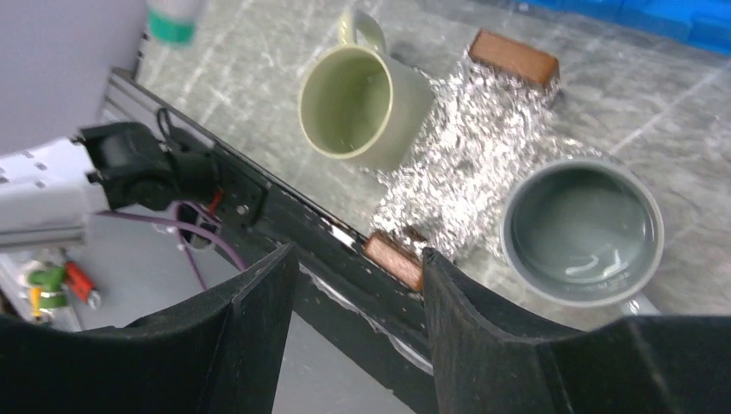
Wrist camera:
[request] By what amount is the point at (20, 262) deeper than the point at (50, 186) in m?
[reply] 0.410 m
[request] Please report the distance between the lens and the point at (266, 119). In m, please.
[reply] 0.460 m
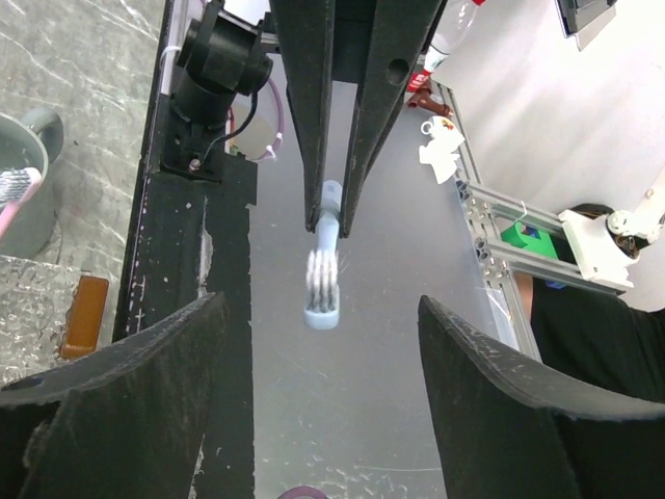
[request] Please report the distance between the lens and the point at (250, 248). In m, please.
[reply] 0.499 m
